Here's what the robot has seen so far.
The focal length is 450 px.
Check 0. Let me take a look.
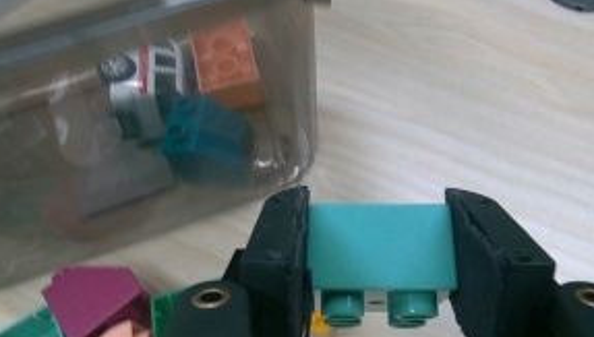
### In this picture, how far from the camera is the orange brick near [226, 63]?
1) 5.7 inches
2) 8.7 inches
1) 5.7 inches

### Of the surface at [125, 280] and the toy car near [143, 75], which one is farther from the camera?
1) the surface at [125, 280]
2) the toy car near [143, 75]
1) the surface at [125, 280]

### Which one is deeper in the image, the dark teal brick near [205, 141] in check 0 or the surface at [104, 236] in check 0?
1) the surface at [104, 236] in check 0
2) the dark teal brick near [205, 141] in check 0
1) the surface at [104, 236] in check 0

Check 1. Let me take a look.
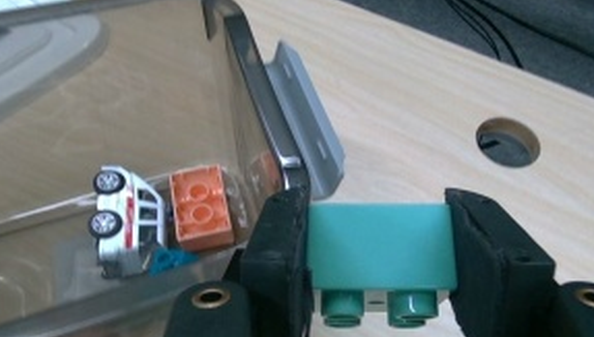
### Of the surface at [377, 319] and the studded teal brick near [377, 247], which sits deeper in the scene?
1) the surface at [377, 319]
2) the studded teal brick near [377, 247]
1) the surface at [377, 319]

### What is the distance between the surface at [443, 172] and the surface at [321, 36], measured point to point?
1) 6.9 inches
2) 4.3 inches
1) 6.9 inches

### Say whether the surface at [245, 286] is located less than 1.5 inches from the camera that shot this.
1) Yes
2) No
2) No

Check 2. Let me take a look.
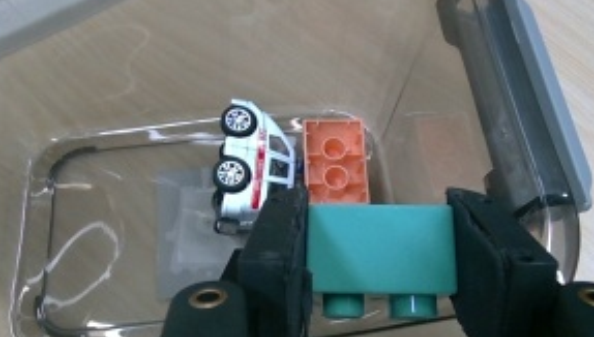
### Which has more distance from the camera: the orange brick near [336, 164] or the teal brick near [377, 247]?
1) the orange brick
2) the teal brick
1) the orange brick

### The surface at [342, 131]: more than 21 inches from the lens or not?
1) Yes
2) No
2) No

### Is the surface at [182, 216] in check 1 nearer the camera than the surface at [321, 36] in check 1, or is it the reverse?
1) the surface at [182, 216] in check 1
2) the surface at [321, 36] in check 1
1) the surface at [182, 216] in check 1

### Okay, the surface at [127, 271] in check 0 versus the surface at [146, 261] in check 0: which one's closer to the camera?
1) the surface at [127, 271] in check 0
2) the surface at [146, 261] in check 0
1) the surface at [127, 271] in check 0

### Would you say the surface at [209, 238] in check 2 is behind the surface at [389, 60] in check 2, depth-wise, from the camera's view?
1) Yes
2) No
2) No

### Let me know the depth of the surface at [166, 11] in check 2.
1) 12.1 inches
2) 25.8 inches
1) 12.1 inches

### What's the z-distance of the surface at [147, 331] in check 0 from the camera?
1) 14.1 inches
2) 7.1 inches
2) 7.1 inches

